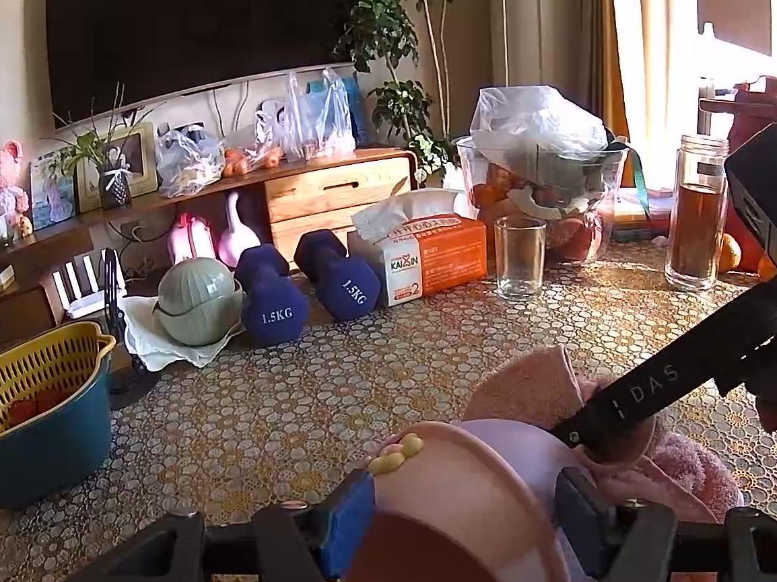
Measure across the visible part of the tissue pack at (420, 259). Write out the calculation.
Real span ~ 8.1 cm
Endpoints: (413, 219), (427, 295)
Span in pixels = sqrt((427 - 413)**2 + (295 - 219)**2) = 77 px
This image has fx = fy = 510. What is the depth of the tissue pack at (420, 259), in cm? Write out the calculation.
Distance from the camera = focal length * real span / span in pixels = 510 * 8.1 / 77 = 53.6 cm
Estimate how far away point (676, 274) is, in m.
0.540
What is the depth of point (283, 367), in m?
0.424
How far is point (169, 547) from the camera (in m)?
0.078
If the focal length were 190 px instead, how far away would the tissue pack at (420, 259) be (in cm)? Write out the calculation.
Distance from the camera = focal length * real span / span in pixels = 190 * 8.1 / 77 = 20.0 cm
